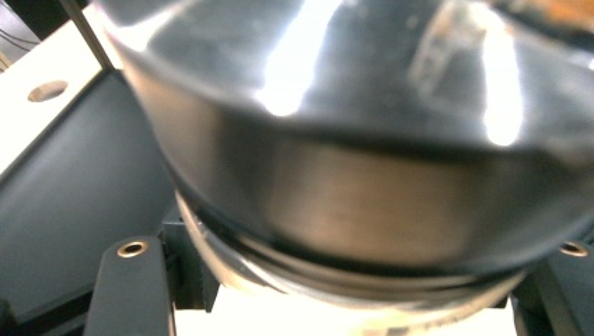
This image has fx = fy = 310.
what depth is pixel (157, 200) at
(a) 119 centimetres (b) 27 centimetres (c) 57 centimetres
b

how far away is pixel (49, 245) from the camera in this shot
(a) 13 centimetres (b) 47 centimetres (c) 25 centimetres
c

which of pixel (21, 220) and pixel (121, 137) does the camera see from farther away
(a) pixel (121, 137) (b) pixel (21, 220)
a

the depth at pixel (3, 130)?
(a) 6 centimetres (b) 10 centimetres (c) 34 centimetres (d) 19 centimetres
c

